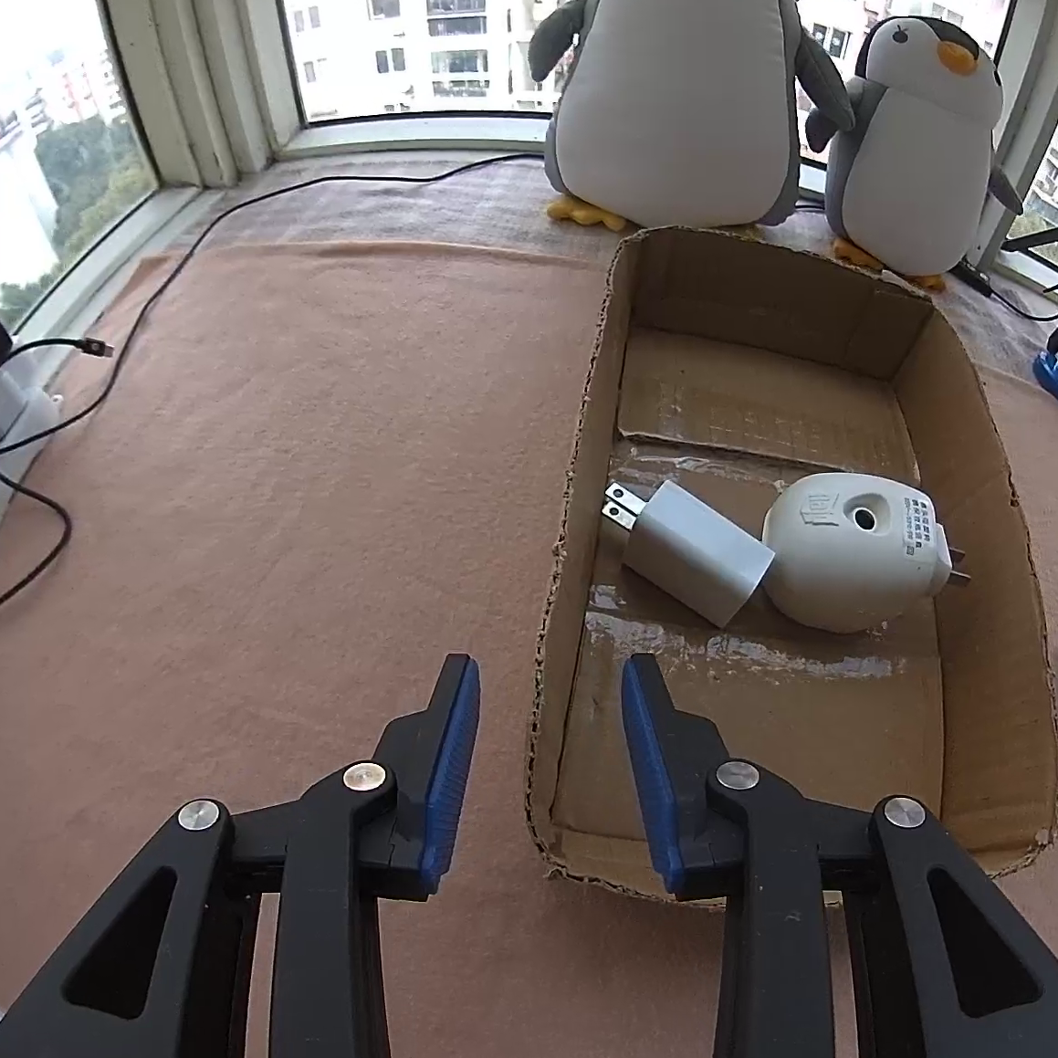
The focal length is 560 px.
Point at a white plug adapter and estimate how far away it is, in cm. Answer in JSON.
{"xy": [690, 553], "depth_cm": 17.7}
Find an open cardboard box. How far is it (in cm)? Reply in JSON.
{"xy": [984, 431], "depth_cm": 18.3}
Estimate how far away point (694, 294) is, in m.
0.26
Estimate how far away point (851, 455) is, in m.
0.24
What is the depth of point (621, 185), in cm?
31.5
